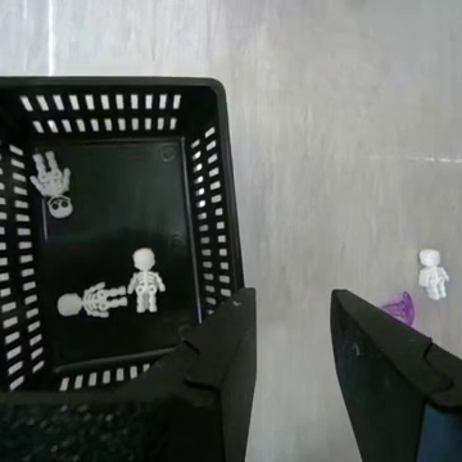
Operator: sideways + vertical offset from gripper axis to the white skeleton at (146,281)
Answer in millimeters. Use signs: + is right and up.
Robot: [-71, -46]
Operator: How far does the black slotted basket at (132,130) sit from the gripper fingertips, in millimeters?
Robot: 161
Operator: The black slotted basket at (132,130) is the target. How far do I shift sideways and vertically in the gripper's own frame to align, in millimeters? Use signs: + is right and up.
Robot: [-79, 32]
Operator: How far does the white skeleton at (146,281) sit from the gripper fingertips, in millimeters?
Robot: 137
